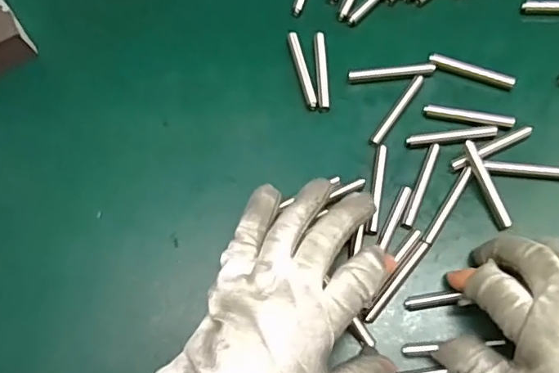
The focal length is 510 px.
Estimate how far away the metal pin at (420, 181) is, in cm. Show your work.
Edge pixels: (436, 143), (406, 227)
Actual size ≈ 5.6 cm
Size in pixels = √((436 − 406)² + (227 − 143)²) = 89 px
Distance from the camera = focal length × actual size / size in pixels = 510 × 5.6 / 89 = 32.1 cm
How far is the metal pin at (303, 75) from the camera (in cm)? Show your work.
Edge pixels: (290, 31), (313, 110)
Actual size ≈ 5.6 cm
Size in pixels = √((313 − 290)² + (110 − 31)²) = 82 px
Distance from the camera = focal length × actual size / size in pixels = 510 × 5.6 / 82 = 34.8 cm
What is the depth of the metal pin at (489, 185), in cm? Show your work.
Edge pixels: (465, 140), (507, 229)
Actual size ≈ 6.1 cm
Size in pixels = √((507 − 465)² + (229 − 140)²) = 98 px
Distance from the camera = focal length × actual size / size in pixels = 510 × 6.1 / 98 = 31.7 cm
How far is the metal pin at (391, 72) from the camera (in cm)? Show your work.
Edge pixels: (347, 78), (436, 68)
Actual size ≈ 6.0 cm
Size in pixels = √((436 − 347)² + (78 − 68)²) = 90 px
Distance from the camera = focal length × actual size / size in pixels = 510 × 6.0 / 90 = 34.0 cm
